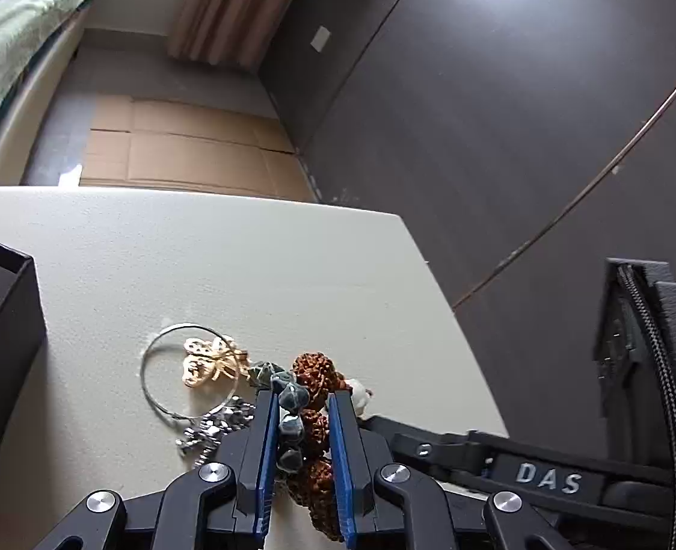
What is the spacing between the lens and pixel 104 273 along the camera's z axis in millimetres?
176

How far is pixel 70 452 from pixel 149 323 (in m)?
0.080

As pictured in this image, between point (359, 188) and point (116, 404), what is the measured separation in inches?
34.82

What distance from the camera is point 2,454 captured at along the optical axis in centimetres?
9.4

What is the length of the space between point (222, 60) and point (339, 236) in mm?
1450

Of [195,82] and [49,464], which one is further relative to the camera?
[195,82]

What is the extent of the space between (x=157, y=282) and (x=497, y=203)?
0.620 m

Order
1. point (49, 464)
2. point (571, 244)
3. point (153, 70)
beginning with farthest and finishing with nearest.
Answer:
point (153, 70) → point (571, 244) → point (49, 464)

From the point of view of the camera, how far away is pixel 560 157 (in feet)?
1.744

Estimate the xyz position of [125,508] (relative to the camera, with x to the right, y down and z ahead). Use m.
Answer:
(-0.048, 0.053, 0.062)

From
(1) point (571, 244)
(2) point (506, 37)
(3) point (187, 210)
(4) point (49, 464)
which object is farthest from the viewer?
(2) point (506, 37)

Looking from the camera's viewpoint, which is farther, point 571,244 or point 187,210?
point 571,244

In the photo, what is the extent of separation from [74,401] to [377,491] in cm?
14.0

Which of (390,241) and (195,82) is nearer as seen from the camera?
(390,241)

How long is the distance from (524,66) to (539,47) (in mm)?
57

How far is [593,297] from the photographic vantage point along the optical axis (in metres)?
0.487

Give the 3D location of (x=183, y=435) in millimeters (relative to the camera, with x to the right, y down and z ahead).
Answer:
(-71, 75, 150)

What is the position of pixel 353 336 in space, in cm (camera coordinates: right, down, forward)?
(1.0, 4.0, 24.1)

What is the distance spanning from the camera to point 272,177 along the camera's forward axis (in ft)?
3.519

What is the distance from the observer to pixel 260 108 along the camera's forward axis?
1.329m

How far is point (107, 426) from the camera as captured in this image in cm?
13.2

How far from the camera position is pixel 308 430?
116 millimetres

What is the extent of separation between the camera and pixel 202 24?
1.128 meters
